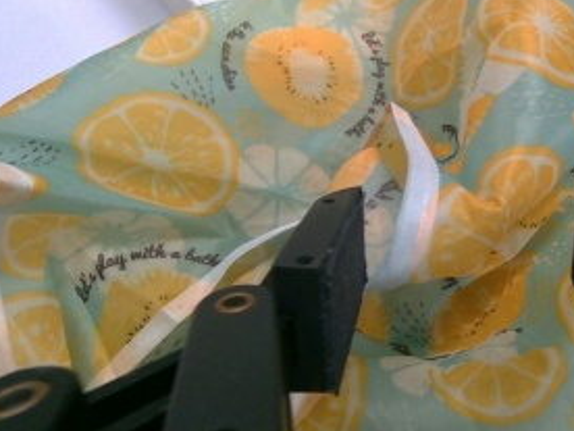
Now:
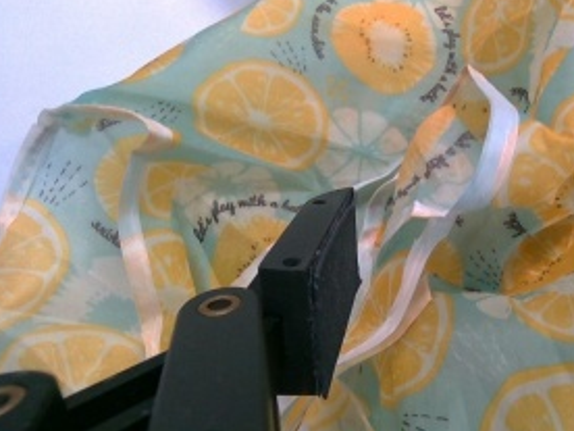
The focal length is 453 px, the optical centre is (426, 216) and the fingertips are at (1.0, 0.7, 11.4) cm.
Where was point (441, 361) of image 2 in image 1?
out of view
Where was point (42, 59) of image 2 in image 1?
out of view
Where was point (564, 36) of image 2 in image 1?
[491, 80]
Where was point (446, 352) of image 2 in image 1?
out of view
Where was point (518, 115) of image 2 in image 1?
[439, 178]
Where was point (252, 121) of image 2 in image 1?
[148, 162]
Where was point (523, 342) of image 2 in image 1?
[441, 425]
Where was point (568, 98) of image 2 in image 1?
[495, 155]
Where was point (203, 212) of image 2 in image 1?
[85, 267]
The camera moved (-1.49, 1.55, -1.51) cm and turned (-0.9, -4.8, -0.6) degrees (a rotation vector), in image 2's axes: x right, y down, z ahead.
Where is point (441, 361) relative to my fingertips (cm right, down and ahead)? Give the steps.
In image 1: out of view, so can't triangulate
Estimated depth ~ 13.5 cm
Right of the camera = (x - centre x) * depth / focal length = (441 - 426) * 13.5 / 453 = 0.4 cm
Down from the camera = (y - centre y) * depth / focal length = (361 - 216) * 13.5 / 453 = 4.3 cm
From the fingertips = (right, down, depth) - fingertips = (0.4, 4.3, 13.5) - (1.0, 0.7, 11.4) = (-0.6, 3.6, 2.1) cm
Would the fingertips close on that exact spot? no
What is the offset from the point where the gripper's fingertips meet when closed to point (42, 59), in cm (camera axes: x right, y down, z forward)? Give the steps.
In image 1: out of view, so can't triangulate
Estimated depth ~ 21.3 cm
Right of the camera ~ -18.3 cm
Down from the camera ~ -7.5 cm
From the fingertips = (right, down, depth) - fingertips = (-18.3, -7.5, 21.3) - (1.0, 0.7, 11.4) = (-19.3, -8.2, 9.9) cm
Would the fingertips close on that exact spot? no
